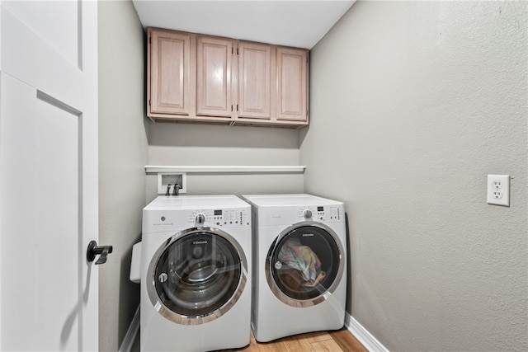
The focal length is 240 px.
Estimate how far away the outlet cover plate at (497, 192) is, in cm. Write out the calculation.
Opposite edges: (498, 174), (498, 205)
Actual size: about 11.8 cm
Apparent size = 205 - 174 = 31 px
Distance = focal length * actual size / apparent size = 240 * 11.8 / 31 = 91.4 cm
